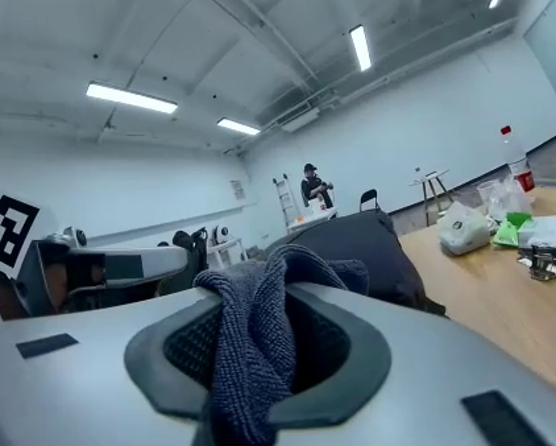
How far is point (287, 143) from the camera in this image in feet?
16.634

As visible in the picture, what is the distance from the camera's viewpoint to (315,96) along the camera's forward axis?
3.980 metres

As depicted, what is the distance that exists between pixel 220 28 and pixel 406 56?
3.749m

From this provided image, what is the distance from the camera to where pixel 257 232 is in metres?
5.613

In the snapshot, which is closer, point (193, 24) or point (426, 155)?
point (193, 24)

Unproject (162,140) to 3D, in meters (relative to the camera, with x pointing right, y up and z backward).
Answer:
(-2.356, 1.613, -3.426)

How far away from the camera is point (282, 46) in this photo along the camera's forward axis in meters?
2.592

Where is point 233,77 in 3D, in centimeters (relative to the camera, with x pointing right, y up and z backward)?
(-76.1, 254.9, -286.2)

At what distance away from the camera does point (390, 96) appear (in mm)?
3611

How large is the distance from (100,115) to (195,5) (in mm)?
2323

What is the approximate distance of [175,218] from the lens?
3602 mm

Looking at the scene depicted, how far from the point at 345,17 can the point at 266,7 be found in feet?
5.161

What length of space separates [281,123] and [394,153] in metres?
2.705

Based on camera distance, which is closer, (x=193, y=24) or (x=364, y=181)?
(x=193, y=24)

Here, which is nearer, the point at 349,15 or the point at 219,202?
the point at 349,15

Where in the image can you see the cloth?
[252, 355]

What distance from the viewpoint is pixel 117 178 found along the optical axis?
2756 mm

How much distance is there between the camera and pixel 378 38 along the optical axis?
2.931 m
